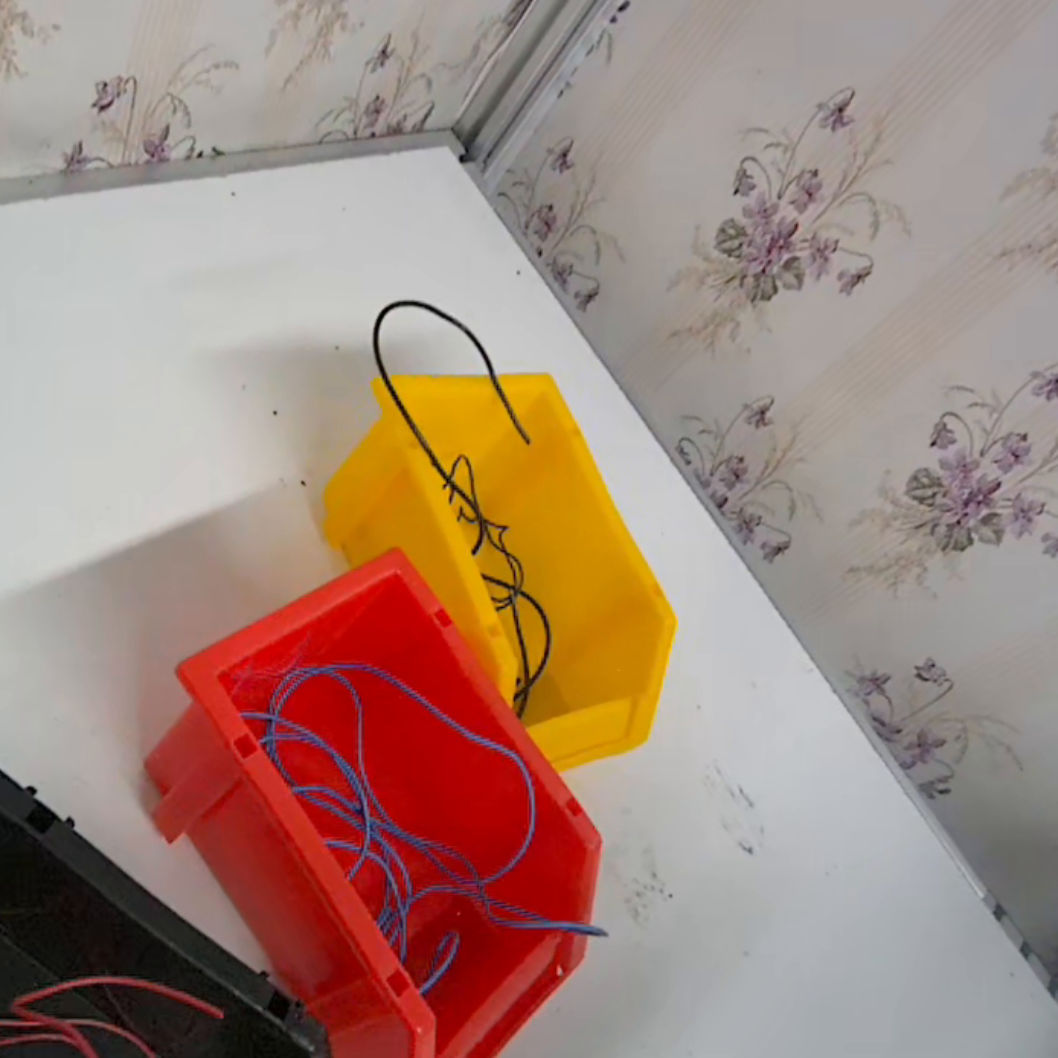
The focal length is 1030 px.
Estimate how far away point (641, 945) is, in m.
0.510
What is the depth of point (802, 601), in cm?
78.9
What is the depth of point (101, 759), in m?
0.401
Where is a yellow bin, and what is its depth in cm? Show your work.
Position in the image: (605, 631)
Edges: (371, 394), (664, 679)
Size in pixels = √((664 - 371)² + (679 - 394)²) = 409 px
Physical size ≈ 19.2 cm
Depth = focal length × physical size / size in pixels = 1030 × 19.2 / 409 = 48.4 cm
